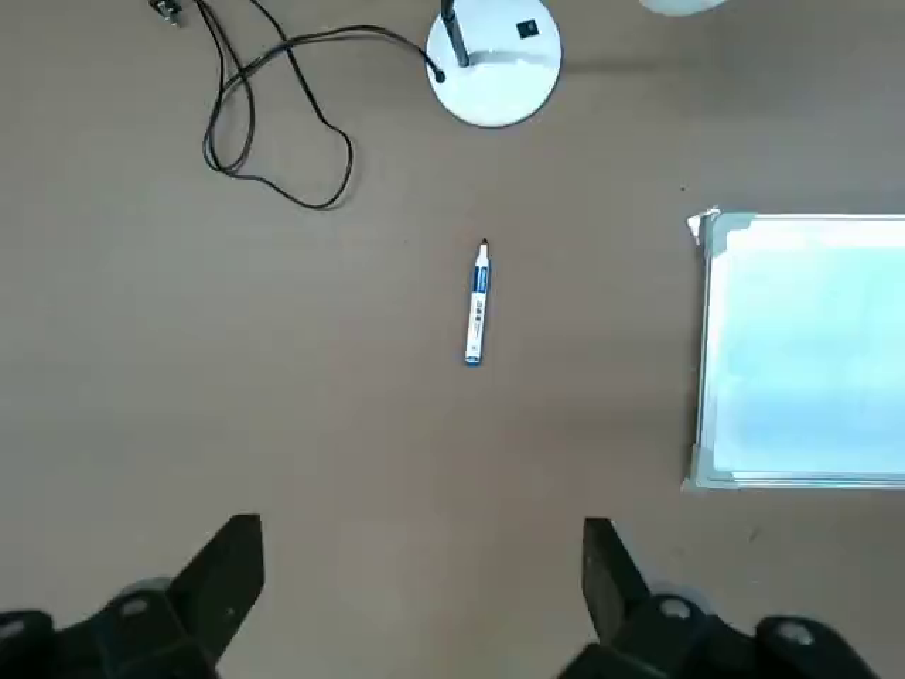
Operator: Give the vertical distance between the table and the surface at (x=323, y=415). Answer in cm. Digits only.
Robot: 0.0
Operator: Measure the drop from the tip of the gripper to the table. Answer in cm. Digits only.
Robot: 45.0
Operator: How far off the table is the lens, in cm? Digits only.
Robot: 59.9
